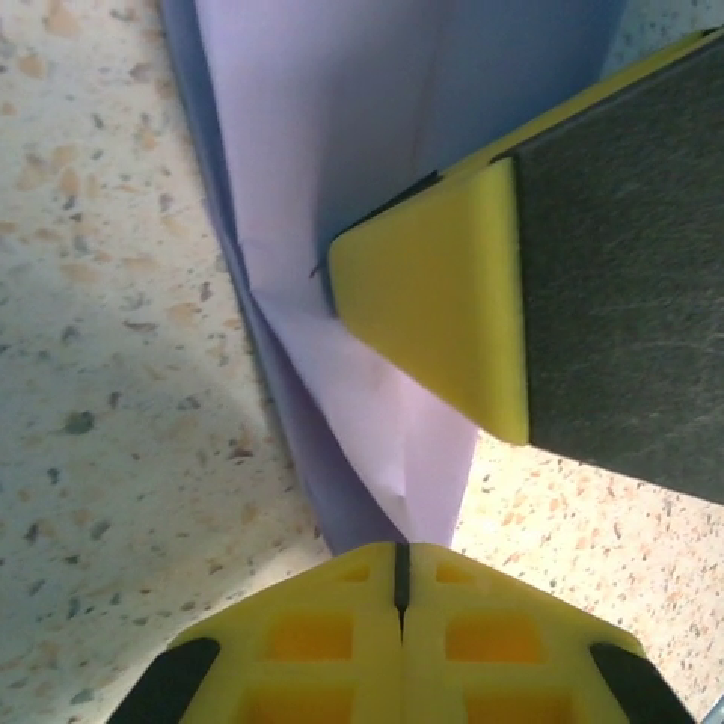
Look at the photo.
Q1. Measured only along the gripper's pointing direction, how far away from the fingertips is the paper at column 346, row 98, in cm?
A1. Approx. 3.8 cm.

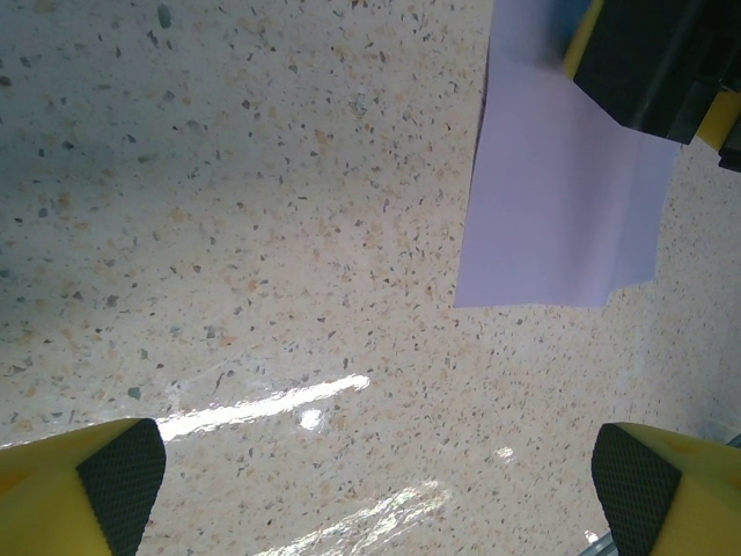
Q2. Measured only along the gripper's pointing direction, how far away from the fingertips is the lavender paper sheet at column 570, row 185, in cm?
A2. Approx. 16.6 cm.

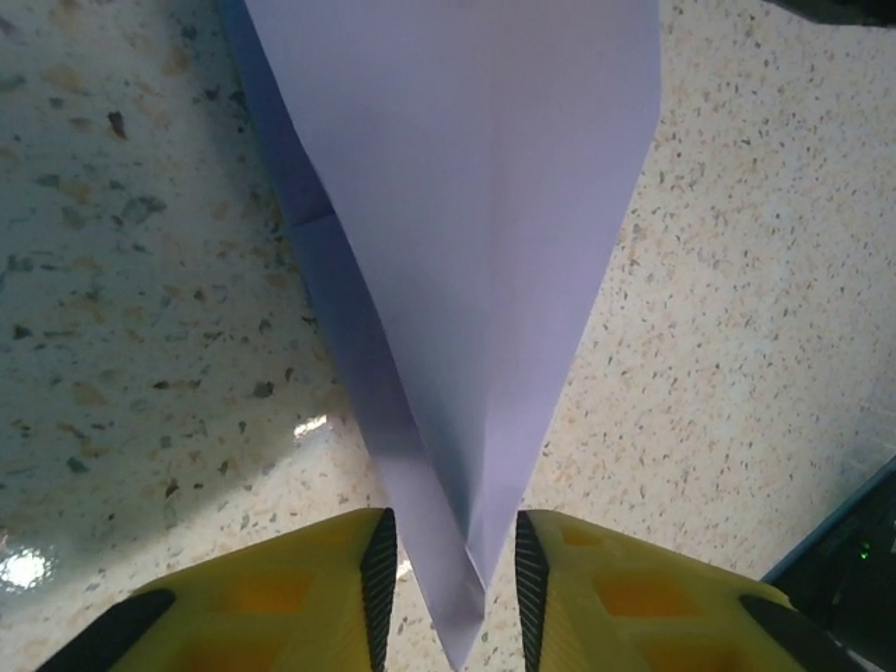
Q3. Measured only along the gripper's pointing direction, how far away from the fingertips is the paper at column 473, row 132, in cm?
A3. Approx. 4.2 cm.

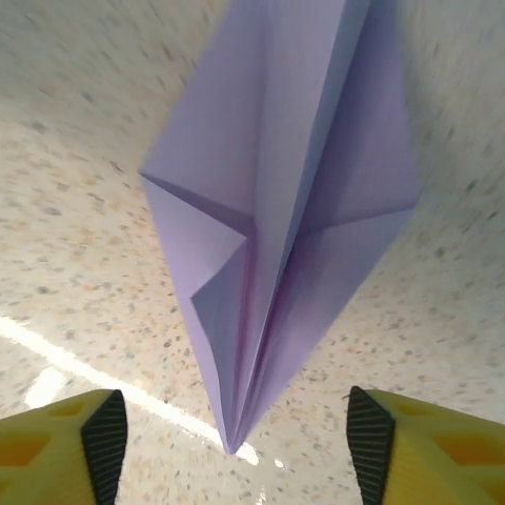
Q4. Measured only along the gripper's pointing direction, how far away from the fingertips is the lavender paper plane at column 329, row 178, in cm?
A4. Approx. 9.8 cm.

